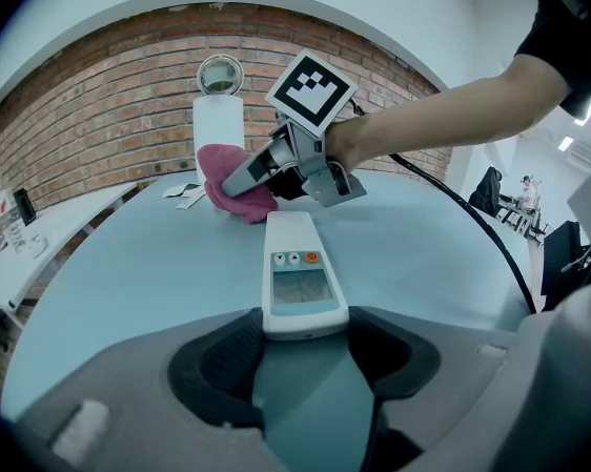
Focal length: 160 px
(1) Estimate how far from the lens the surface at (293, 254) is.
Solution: 120 millimetres
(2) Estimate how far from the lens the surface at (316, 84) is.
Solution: 107 millimetres
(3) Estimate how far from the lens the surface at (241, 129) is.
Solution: 357 millimetres
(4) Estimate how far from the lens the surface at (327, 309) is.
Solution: 91 millimetres
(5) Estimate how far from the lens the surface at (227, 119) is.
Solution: 308 millimetres
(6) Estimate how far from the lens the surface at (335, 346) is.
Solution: 89 millimetres
